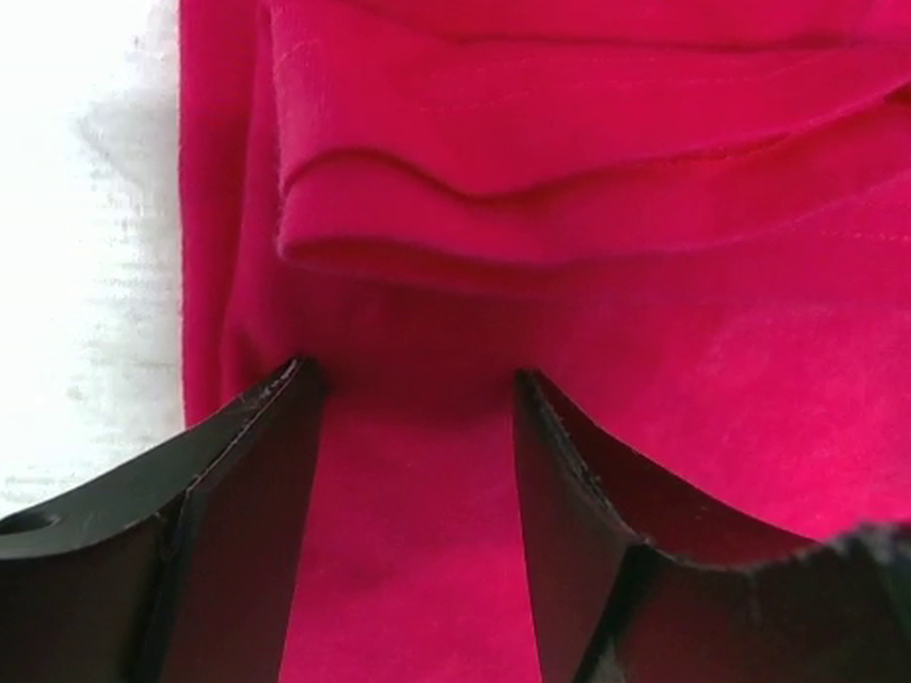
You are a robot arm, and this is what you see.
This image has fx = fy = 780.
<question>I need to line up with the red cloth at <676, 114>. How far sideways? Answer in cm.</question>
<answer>The lateral shift required before the jaws line up with the red cloth at <676, 114> is 4.4 centimeters right.</answer>
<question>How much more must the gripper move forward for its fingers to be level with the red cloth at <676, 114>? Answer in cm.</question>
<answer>Ignoring sideways offset, the red cloth at <676, 114> is ahead of the fingertips along the gripper's pointing direction by 2.3 centimeters.</answer>
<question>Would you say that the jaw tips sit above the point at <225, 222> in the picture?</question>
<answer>No.</answer>
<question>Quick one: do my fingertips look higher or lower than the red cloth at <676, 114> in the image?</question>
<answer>In the image, the fingertips appear lower than the red cloth at <676, 114>.</answer>
